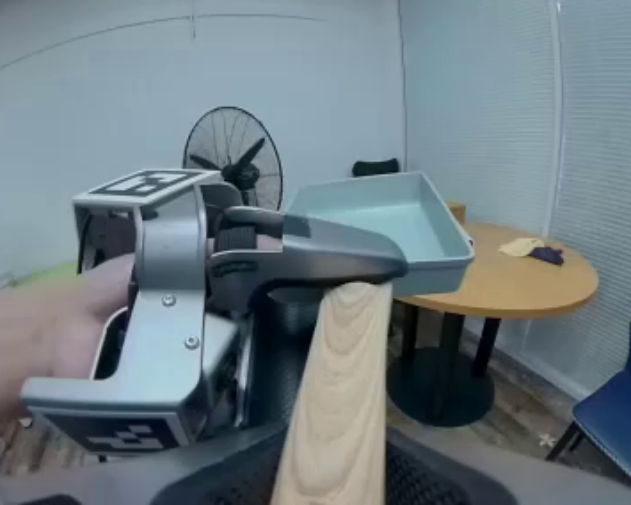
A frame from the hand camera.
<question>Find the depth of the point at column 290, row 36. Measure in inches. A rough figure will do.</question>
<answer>59</answer>
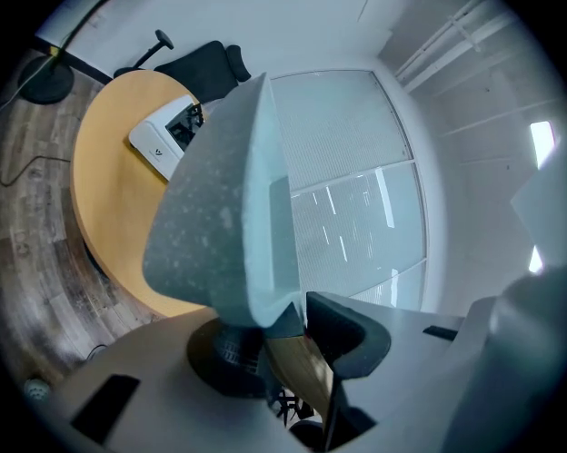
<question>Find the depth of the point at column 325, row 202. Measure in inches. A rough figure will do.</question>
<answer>39</answer>
